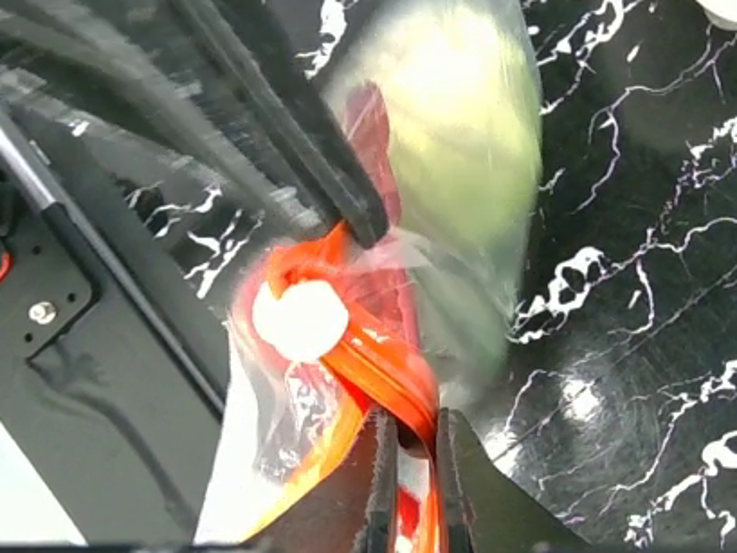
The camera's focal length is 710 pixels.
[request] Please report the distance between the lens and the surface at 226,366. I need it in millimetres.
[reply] Approximately 450 mm
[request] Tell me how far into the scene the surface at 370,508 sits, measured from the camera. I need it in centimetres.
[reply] Approximately 9.1 cm
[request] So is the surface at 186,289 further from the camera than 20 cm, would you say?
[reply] Yes
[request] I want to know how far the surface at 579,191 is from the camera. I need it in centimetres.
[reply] Approximately 40.3 cm
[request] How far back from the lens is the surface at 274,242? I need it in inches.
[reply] Approximately 17.6 in
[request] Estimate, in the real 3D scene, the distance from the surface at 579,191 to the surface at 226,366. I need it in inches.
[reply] Approximately 9.5 in
